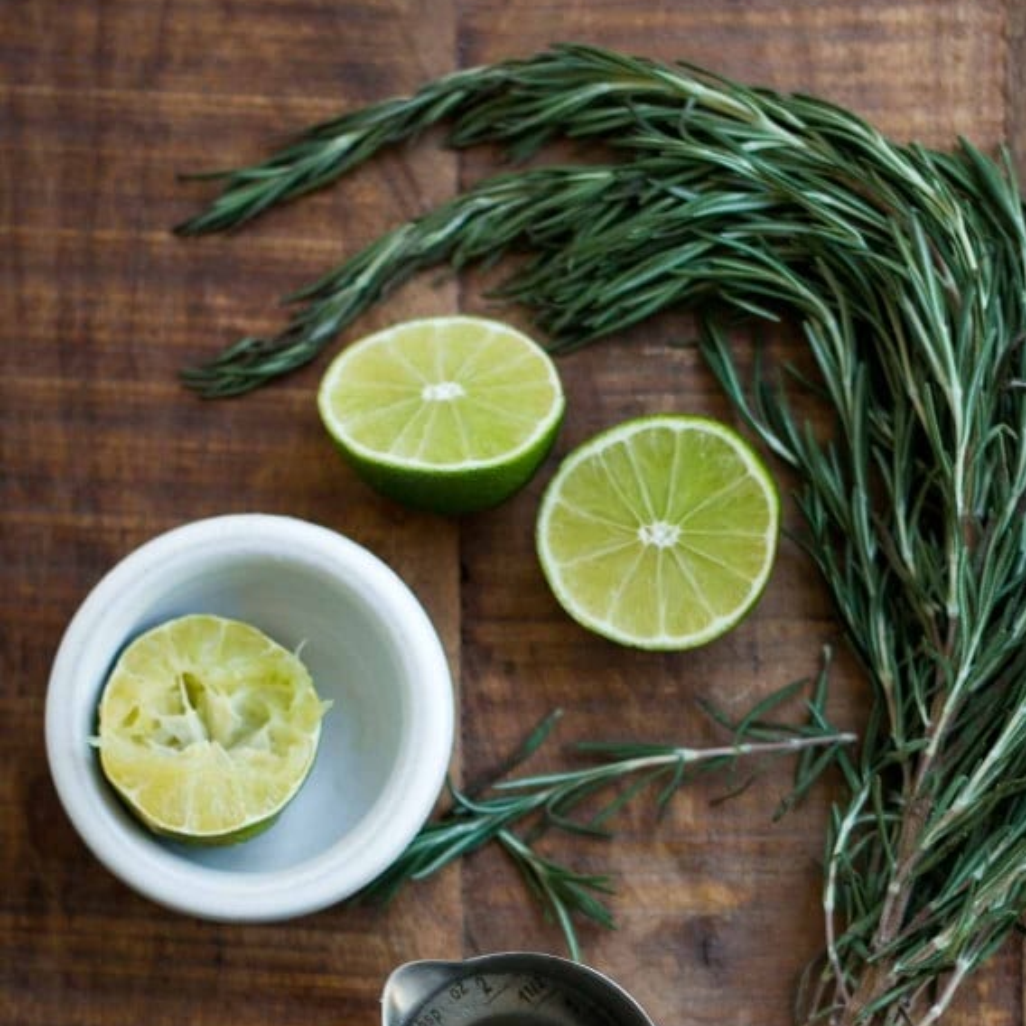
what's the real distance the white ceramic bowl @ 345,672 to the point at 647,806
Give it in millimetres. A rough figure will do.
73
what's the real distance the lime half @ 443,410 to the rosemary sprig @ 598,802
Give it in millimetres. A rough figure will do.
93
what's the real distance the point at 40,215 to the point at 438,73
Give it in millimetres. A rough figure will do.
95
Find the depth of the lime half @ 443,410. Give it in millimetres. A rough figure will do.
561
what is distance of the white ceramic bowl to the camera
Give it in millimetres. A rough figure will do.
571
So how far away from us is the point at 438,73 in this picture? Give it in millimetres. A rough figure will do.
588
What distance separates the point at 40,215 from the camera? Give it in millimetres. A rough figure will do.
593
